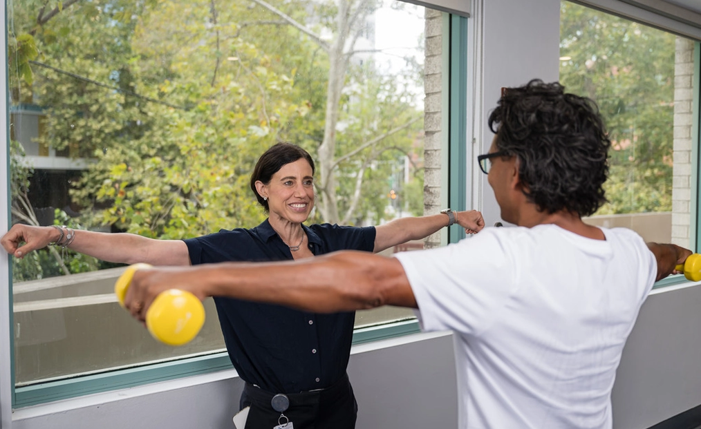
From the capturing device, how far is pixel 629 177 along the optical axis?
4655mm

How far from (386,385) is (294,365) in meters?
0.82

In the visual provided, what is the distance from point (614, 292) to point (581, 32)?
3872 millimetres

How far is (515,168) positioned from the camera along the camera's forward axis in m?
1.10

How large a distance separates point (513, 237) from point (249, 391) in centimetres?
107

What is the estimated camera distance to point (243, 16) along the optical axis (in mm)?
5354

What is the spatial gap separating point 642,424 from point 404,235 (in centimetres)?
240

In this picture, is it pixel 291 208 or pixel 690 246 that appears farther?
pixel 690 246

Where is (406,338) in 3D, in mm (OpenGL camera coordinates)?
(229, -508, -2635)

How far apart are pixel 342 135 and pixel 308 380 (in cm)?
486

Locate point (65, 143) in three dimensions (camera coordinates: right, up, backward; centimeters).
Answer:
(-129, 32, -291)

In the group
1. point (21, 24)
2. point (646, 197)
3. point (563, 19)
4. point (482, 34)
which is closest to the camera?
point (21, 24)

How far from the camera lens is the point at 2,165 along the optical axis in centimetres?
164

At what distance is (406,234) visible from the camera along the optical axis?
208 cm

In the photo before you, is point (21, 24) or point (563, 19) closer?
point (21, 24)

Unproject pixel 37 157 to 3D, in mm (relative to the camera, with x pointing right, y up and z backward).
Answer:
(-1089, 198, -2241)

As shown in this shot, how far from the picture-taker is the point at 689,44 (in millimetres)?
4244

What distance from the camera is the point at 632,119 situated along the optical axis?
4550mm

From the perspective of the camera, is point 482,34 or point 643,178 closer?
point 482,34

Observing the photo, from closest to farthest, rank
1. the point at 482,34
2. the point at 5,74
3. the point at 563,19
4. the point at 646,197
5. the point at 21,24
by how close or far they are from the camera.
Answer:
the point at 5,74
the point at 21,24
the point at 482,34
the point at 563,19
the point at 646,197

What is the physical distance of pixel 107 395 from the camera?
1871 mm

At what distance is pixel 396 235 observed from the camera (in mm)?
2064

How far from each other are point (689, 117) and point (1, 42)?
13.6ft
